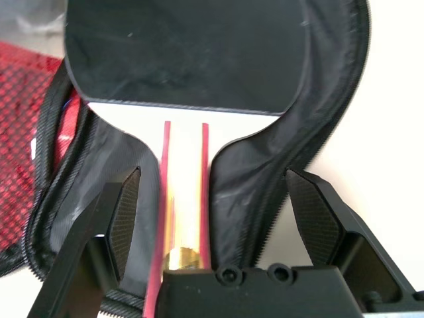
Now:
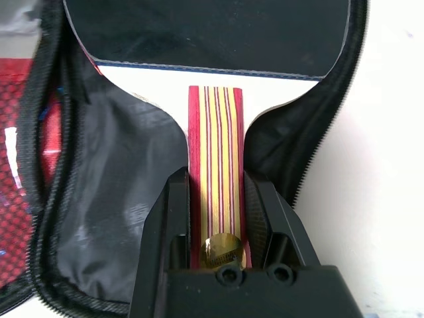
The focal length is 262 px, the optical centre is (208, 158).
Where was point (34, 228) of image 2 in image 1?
[37, 200]
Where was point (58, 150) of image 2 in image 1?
[72, 137]
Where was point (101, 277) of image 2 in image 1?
hidden
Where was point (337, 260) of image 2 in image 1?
hidden
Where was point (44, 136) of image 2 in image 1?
[62, 123]
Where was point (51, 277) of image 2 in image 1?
[42, 248]
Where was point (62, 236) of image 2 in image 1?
[59, 213]
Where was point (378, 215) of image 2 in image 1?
hidden
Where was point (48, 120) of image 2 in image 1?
[68, 110]
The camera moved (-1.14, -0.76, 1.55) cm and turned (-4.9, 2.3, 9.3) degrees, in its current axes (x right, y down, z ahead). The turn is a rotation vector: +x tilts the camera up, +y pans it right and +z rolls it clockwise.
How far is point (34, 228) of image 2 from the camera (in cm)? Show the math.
Match in image 1: (37, 200)
Lens distortion: small
With the camera's turn undone = (37, 200) rotated by (4.9, -2.3, -9.3) degrees = (32, 206)
Shift in y = 206 - 228 = -22 px
Pixels from centre = 206 - 158 = 48 px
Depth = (focal length * move down - pixels from centre * move ahead) / shift = (262 * (-0.76) - 48 * 1.55) / (-22) = (-199.12 - 74.4) / (-22) = -273.52 / (-22) = 12.4 cm
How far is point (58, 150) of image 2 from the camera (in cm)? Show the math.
Match in image 1: (72, 137)
Lens distortion: small
With the camera's turn undone = (72, 137) rotated by (4.9, -2.3, -9.3) degrees = (54, 138)
Shift in y = 138 - 150 = -12 px
Pixels from centre = 138 - 158 = -20 px
Depth = (focal length * move down - pixels from centre * move ahead) / shift = (262 * (-0.76) - (-20) * 1.55) / (-12) = (-199.12 - (-31)) / (-12) = -168.12 / (-12) = 14.0 cm
